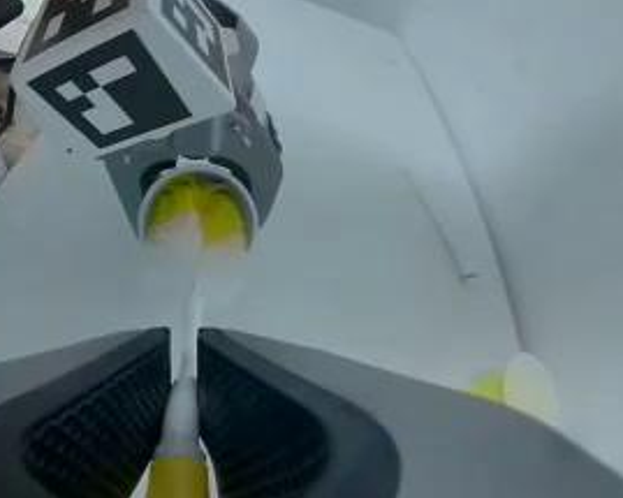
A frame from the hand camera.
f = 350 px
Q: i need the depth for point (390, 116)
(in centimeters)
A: Around 60.5 centimeters
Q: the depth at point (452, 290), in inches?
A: Around 17.2 inches
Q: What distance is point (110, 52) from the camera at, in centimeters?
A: Around 9.5 centimeters
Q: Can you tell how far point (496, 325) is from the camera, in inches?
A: Around 17.5 inches
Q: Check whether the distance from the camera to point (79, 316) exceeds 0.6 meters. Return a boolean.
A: False
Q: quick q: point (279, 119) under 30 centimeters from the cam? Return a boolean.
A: False
